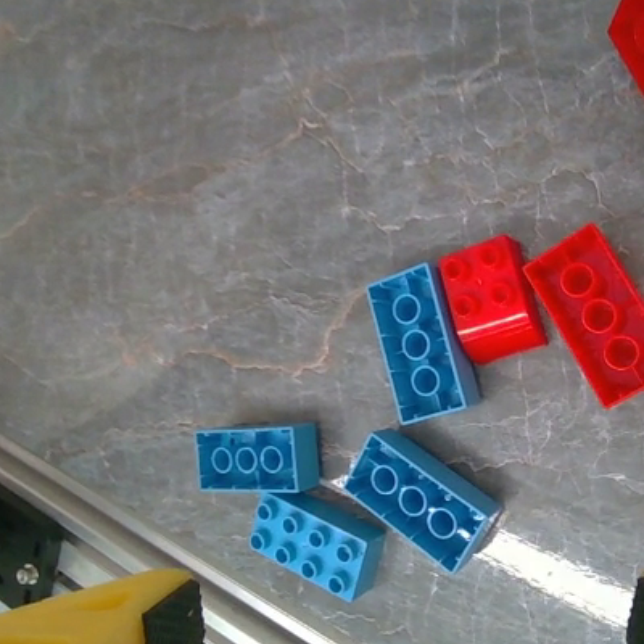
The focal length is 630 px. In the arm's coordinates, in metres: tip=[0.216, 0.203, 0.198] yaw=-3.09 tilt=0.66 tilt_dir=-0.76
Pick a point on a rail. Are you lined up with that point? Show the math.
Rail: pixel (84, 493)
Spot straight below the gripper: (623, 449)
Gap right in the image ~ -0.331 m
Gap up in the image ~ -0.049 m
Image right, in the arm's axes = (cos(yaw), sin(yaw)) = (cos(-3.09), sin(-3.09)) = (-0.999, -0.052)
Image up, in the arm's axes = (-sin(yaw), cos(yaw)) = (0.052, -0.999)
Move = gap right * image right + gap up * image up = -0.331 * (-0.999, -0.052) + (-0.049) * (0.052, -0.999) = (0.328, 0.066) m
New position = tip + move = (0.216, 0.203) + (0.328, 0.066) = (0.544, 0.269) m
Length of the move = sqrt(0.328**2 + 0.066**2) = 0.335 m
Lined up (within 0.02 m)? 0.335 >= 0.02, so no
